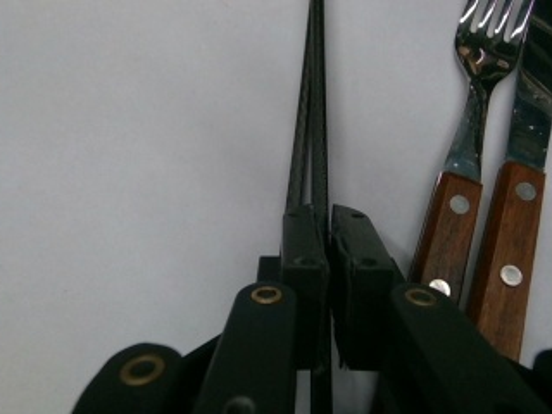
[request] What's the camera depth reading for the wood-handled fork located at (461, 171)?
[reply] 12 centimetres.
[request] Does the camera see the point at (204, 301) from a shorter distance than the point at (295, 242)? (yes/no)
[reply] No.
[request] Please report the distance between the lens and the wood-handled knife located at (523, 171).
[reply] 11 centimetres.
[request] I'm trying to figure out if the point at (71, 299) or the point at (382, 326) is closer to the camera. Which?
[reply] The point at (382, 326).
